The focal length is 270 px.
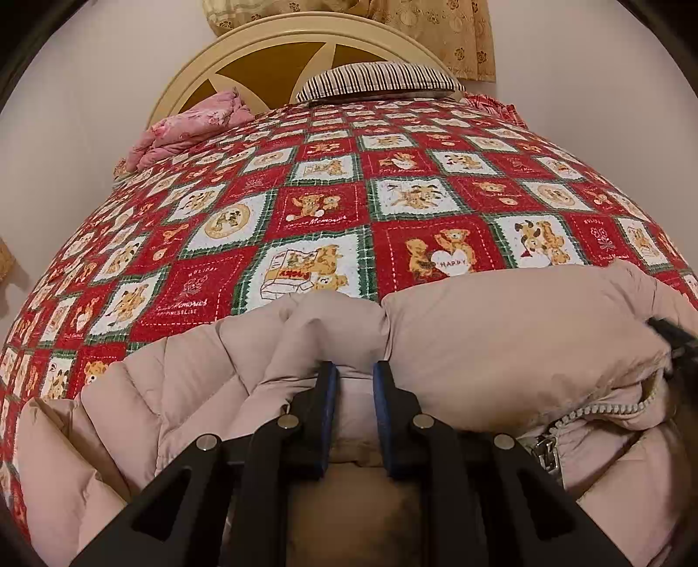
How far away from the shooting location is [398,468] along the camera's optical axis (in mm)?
64

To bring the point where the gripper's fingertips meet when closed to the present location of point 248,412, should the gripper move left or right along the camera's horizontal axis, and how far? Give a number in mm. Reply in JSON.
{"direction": "left", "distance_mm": 41}

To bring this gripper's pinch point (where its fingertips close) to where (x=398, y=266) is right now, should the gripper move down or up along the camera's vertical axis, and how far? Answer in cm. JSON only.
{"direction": "up", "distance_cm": 5.9}

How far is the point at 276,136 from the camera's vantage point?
52.0 cm

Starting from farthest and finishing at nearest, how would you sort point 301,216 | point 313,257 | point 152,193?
point 152,193, point 301,216, point 313,257

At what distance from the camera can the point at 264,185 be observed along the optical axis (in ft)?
1.00

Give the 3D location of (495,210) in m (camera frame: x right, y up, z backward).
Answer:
(0.135, 0.087, -0.215)

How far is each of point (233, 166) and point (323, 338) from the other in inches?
16.84

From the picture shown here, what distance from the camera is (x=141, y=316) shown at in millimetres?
175

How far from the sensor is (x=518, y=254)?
174mm

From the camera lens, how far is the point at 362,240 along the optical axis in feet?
0.66

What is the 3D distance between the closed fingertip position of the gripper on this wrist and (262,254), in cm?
12.5

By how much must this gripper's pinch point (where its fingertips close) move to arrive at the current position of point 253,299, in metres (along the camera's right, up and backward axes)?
(-0.063, 0.038, -0.038)

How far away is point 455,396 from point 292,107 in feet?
3.94

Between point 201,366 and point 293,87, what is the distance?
1.39 meters

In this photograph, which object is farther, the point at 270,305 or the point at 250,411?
the point at 270,305

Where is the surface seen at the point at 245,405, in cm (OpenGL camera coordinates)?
(-4.4, -4.2, -10.1)

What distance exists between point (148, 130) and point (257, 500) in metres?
1.25

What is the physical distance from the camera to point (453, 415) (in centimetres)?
9.2

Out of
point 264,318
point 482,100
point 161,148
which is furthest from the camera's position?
point 482,100

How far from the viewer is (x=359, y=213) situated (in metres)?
0.23

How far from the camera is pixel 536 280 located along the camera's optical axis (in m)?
0.12

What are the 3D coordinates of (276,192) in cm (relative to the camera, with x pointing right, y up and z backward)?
(-8.4, 12.6, -28.0)

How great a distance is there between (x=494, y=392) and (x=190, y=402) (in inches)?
5.10

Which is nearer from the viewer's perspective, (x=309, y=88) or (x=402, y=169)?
(x=402, y=169)

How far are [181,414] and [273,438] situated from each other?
0.212 ft

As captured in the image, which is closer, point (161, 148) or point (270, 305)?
point (270, 305)
